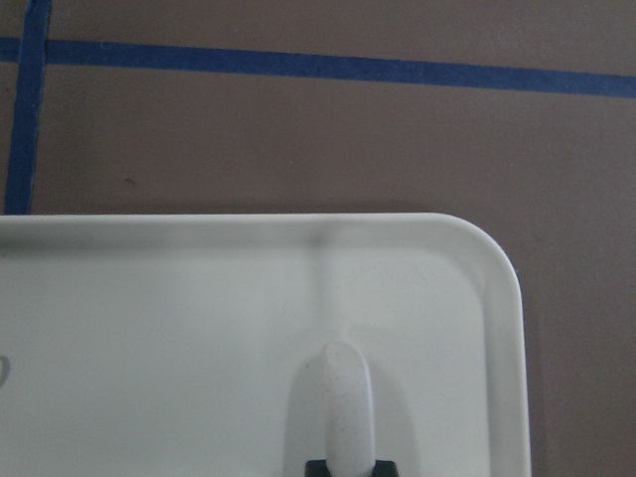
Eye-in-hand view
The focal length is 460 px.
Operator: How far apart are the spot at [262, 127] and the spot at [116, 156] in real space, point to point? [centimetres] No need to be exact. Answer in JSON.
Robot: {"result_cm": 6}
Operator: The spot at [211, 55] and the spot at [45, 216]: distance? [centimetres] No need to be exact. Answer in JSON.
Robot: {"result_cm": 9}
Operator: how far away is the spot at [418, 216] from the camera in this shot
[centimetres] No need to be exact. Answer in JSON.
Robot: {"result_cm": 18}
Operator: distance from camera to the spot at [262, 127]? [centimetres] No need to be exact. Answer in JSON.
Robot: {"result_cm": 18}
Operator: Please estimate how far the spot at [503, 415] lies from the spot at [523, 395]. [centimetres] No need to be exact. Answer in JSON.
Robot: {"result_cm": 1}
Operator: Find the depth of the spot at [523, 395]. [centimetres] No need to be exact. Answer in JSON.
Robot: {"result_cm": 18}
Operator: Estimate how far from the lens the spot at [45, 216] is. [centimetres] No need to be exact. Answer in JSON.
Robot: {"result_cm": 17}
